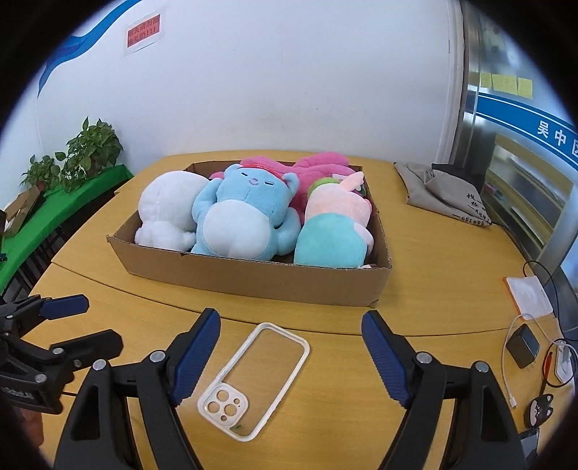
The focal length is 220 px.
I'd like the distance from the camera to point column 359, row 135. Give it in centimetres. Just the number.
80.0
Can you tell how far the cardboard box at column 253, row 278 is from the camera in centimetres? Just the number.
28.4
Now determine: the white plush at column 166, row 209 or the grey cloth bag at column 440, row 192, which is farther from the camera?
grey cloth bag
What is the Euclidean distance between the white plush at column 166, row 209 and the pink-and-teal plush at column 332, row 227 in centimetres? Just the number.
26.5
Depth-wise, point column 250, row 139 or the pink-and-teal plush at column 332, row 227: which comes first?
pink-and-teal plush at column 332, row 227
